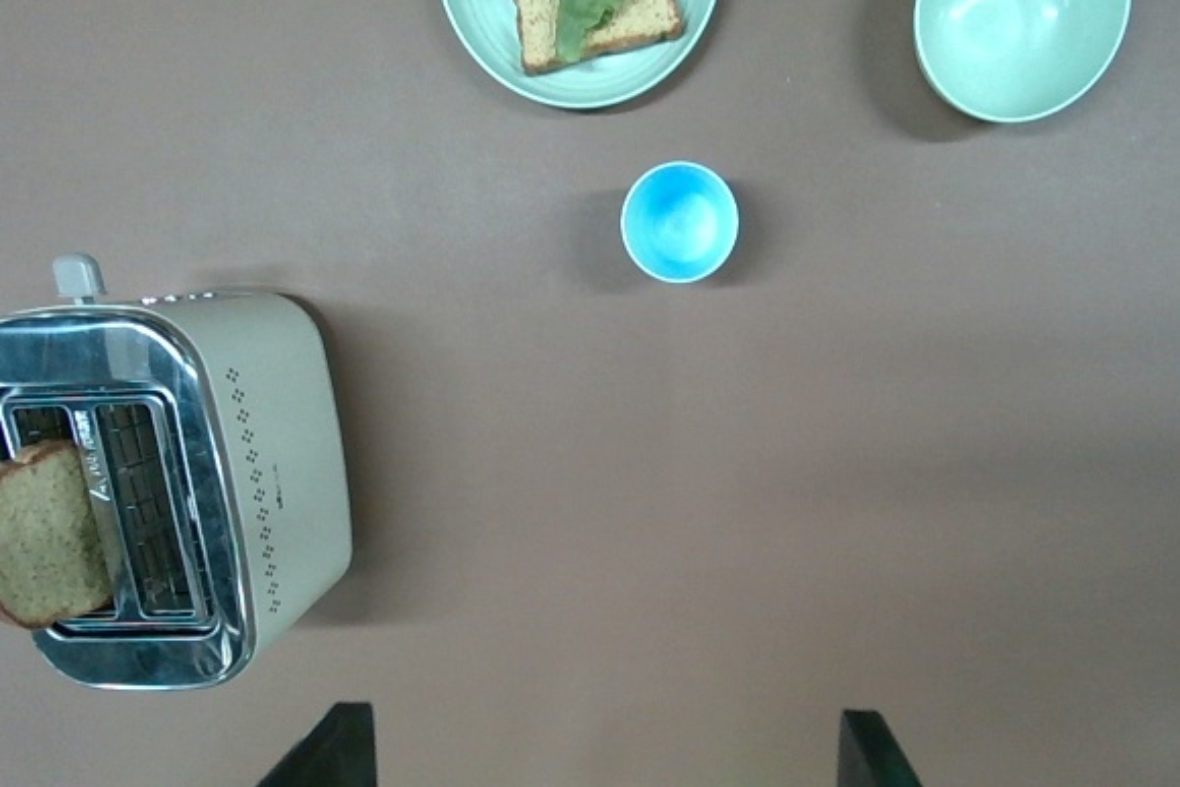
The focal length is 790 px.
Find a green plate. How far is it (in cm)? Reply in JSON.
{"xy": [477, 3], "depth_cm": 55.1}
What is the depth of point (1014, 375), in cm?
61.2
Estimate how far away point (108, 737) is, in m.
0.738
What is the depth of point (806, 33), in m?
0.560
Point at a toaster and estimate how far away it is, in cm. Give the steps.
Location: (192, 399)
Edge pixels: (153, 298), (201, 686)
Span in the image = √((201 - 153)² + (686 - 298)²) = 391 px
Real span ≈ 25.0 cm
Distance = focal length · real span / span in the image = 790 · 25.0 / 391 = 50.5 cm
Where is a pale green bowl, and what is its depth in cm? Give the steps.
Location: (1014, 33)
Edge pixels: (916, 39), (1119, 39)
Span in the image = 1119 - 916 = 203 px
Real span ≈ 12.6 cm
Distance = focal length · real span / span in the image = 790 · 12.6 / 203 = 49.0 cm
